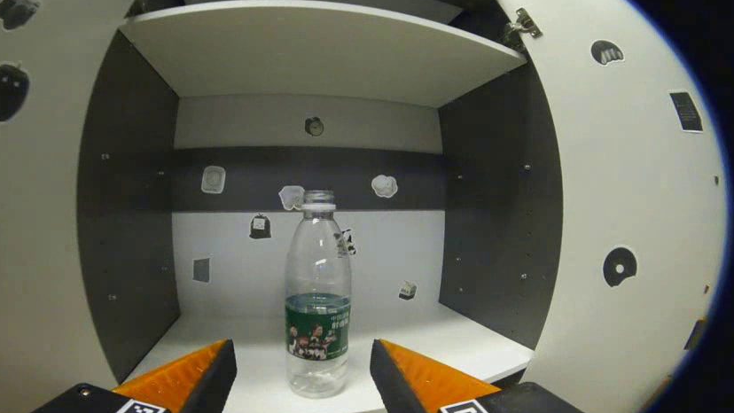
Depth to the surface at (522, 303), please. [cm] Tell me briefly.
The estimated depth of the surface at (522, 303) from the camera is 32cm.

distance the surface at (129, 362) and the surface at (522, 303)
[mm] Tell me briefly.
The 3D distance between the surface at (129, 362) and the surface at (522, 303) comes to 478mm.

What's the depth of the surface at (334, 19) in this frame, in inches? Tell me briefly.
Looking through the camera, the surface at (334, 19) is about 9in away.

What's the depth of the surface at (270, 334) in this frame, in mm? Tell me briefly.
The distance between the lens and the surface at (270, 334) is 362mm.

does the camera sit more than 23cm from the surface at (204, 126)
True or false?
True.

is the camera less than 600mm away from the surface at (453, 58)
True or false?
True.

